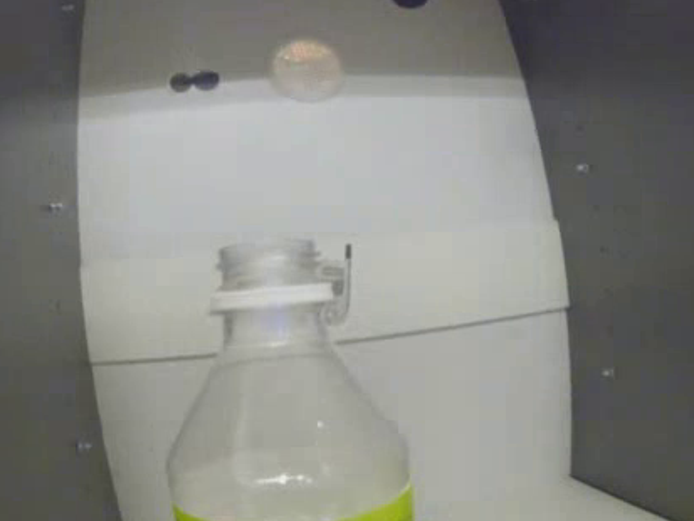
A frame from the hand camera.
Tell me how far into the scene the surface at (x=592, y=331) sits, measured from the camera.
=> 38.8 cm.
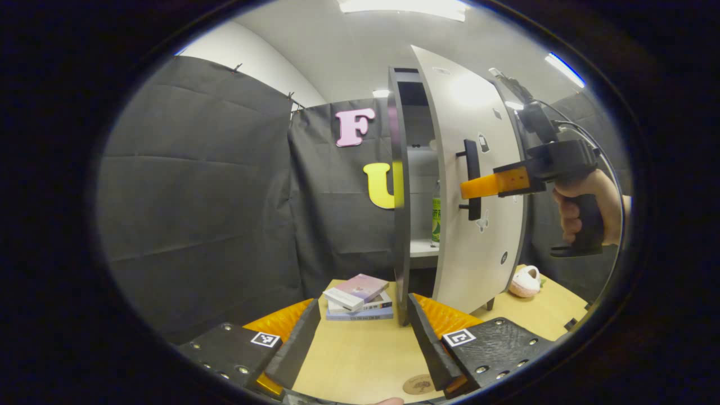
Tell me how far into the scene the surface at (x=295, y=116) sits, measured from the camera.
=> 117.5 cm.
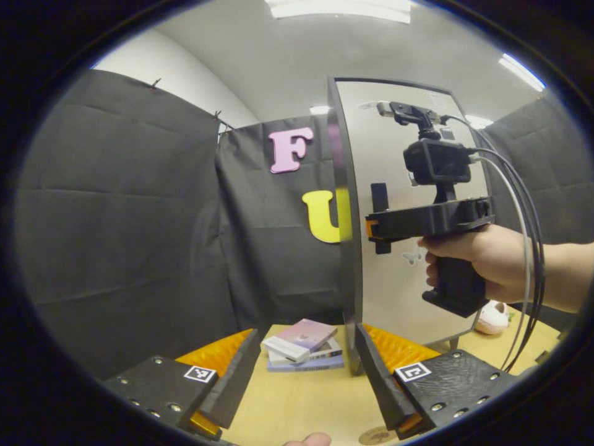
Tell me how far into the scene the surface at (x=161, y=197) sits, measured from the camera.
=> 75.3 cm.
